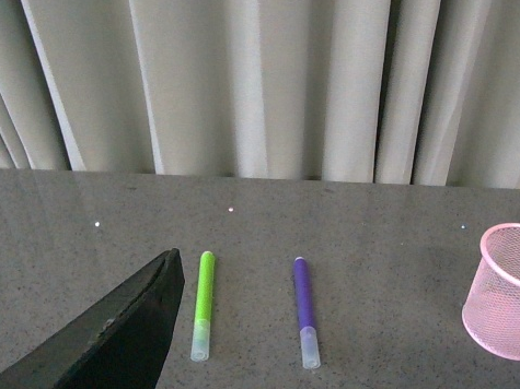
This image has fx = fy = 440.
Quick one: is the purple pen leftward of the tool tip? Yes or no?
yes
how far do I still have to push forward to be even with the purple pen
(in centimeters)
27.2
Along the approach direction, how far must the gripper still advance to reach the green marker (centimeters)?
25.1
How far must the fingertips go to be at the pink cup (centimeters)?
34.1
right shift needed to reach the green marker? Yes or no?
no
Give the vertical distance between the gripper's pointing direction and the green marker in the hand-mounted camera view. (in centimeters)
25.6 down
